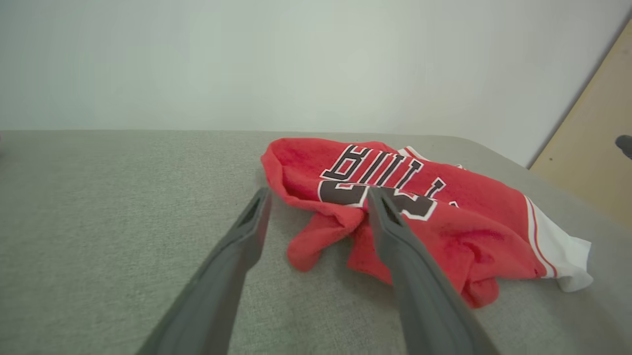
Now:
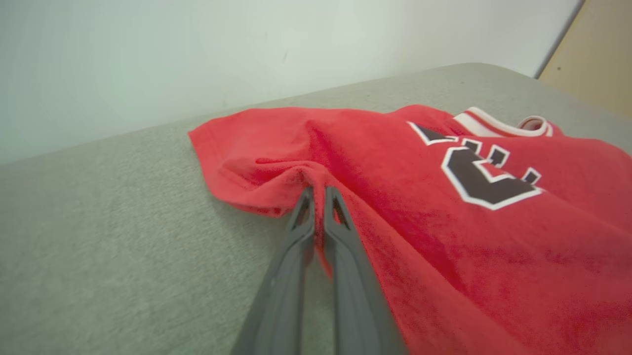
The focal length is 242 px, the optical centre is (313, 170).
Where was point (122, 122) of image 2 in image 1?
[192, 122]
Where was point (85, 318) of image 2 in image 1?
[177, 193]
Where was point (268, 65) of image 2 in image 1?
[303, 104]
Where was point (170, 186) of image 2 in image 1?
[227, 154]
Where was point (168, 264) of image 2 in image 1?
[222, 183]
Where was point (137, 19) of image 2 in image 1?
[224, 58]
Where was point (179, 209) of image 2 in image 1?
[231, 164]
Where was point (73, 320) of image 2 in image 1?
[171, 193]
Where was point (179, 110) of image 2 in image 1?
[232, 122]
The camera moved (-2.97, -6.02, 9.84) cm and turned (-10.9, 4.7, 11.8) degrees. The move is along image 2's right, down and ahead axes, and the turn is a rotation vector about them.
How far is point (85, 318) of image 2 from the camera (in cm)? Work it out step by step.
In image 1: (177, 193)
Lens distortion: too large to triangulate
Depth by eye ~ 10.3 cm
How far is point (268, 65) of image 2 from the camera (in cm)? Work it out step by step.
In image 1: (303, 104)
Lens distortion: small
Without the rotation = (303, 104) rotated by (10.9, -4.7, -11.8) degrees = (262, 57)
Disparity in y = 57 - 65 = -8 px, too small to triangulate
Depth by eye ~ 42.7 cm
